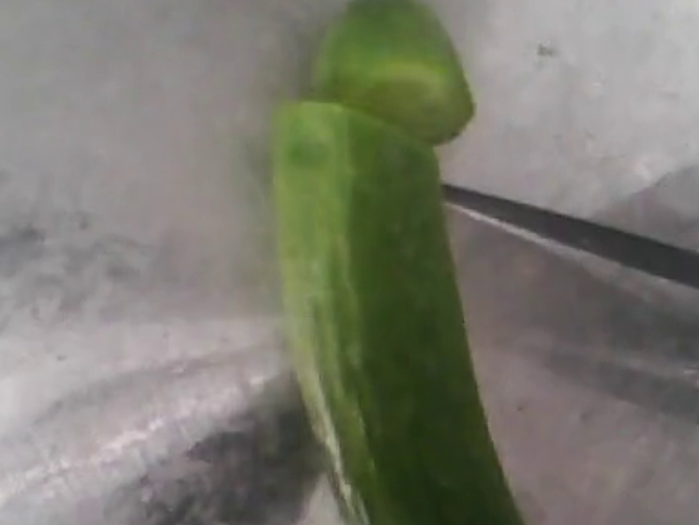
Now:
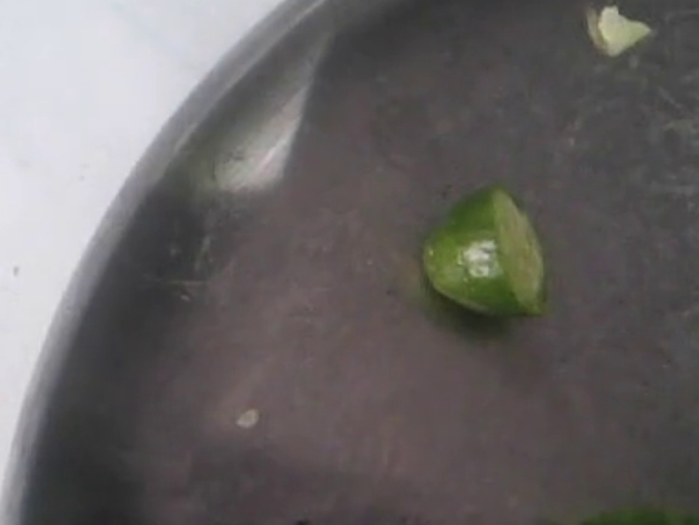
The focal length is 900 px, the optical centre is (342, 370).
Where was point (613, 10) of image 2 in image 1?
out of view
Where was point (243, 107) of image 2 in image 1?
out of view
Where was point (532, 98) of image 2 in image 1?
out of view
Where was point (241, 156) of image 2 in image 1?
out of view
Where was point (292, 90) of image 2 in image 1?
out of view
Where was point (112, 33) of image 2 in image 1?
out of view
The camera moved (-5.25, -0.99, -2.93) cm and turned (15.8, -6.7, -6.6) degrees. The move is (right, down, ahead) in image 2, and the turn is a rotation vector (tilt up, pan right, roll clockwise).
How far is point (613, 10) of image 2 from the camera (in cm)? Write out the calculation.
In image 1: out of view, so can't triangulate
Depth by eye ~ 17.2 cm
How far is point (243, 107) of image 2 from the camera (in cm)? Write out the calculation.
In image 1: out of view, so can't triangulate
Depth by eye ~ 15.2 cm
